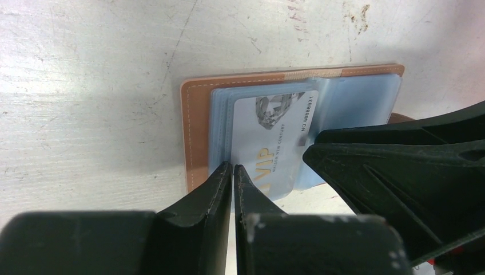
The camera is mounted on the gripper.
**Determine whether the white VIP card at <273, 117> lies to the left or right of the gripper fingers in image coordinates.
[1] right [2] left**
[1]

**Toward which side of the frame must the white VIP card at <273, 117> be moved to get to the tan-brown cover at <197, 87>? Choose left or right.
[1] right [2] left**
[2]

